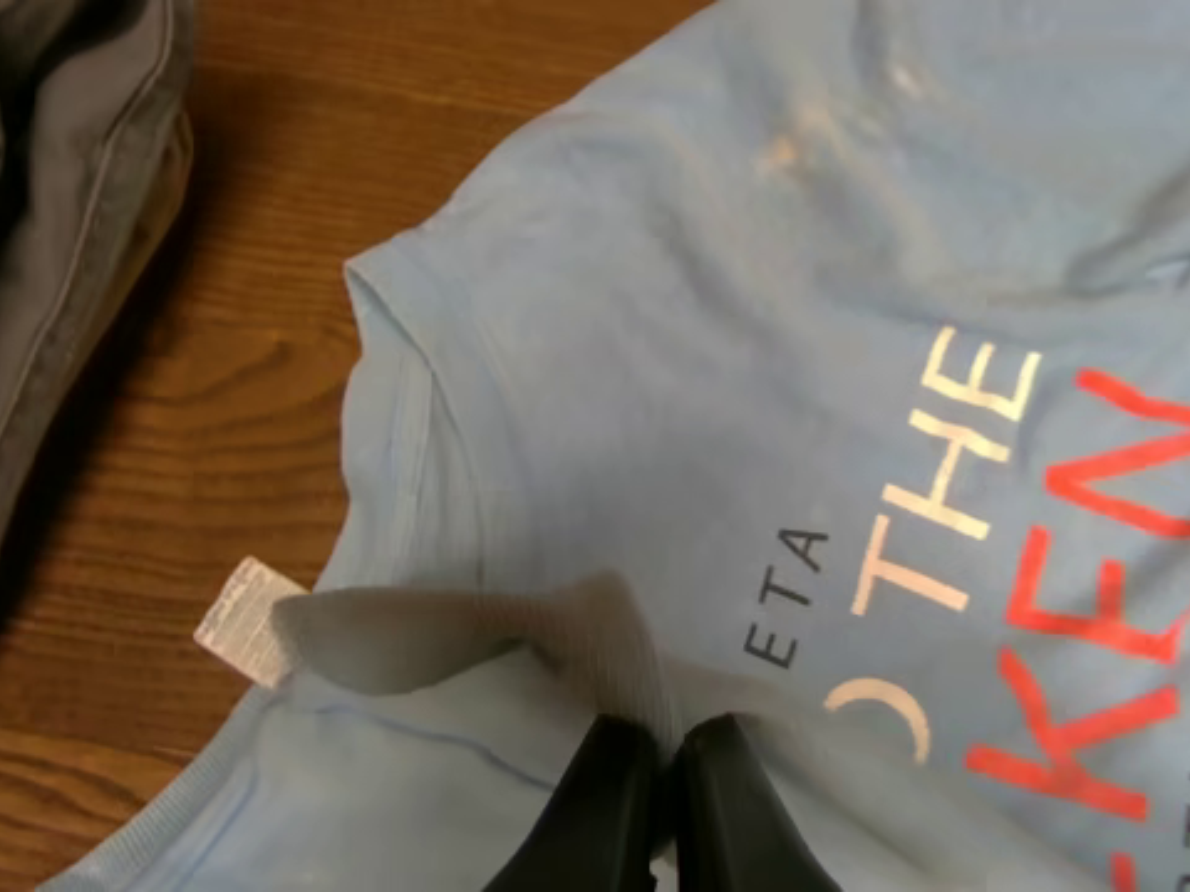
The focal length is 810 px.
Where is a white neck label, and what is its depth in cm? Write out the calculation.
Location: (249, 618)
Edge pixels: (230, 668), (287, 577)
Apparent size = √((287 - 230)² + (668 - 577)²) = 107 px
Actual size ≈ 2.9 cm
Depth = focal length × actual size / apparent size = 810 × 2.9 / 107 = 22.0 cm
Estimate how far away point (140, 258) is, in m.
0.23
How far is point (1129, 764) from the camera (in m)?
0.22
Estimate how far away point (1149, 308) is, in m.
0.25
